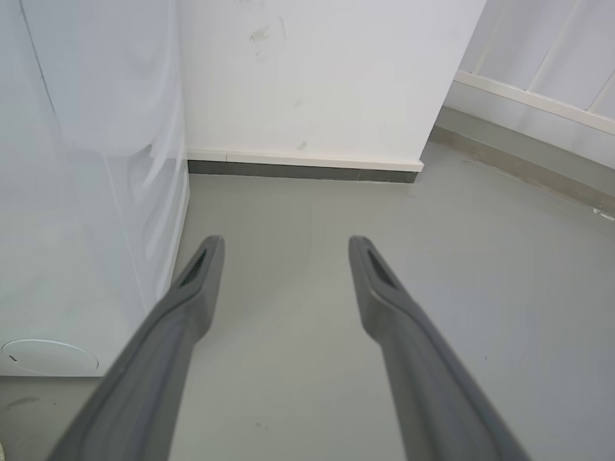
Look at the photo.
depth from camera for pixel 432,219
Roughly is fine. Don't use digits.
Nine hundred twenty-three millimetres.
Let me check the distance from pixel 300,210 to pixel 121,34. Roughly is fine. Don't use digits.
Five hundred ninety-seven millimetres.
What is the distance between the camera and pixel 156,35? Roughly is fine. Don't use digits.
Four hundred fifty millimetres.
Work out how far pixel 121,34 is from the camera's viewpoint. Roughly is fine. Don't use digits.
Three hundred two millimetres.
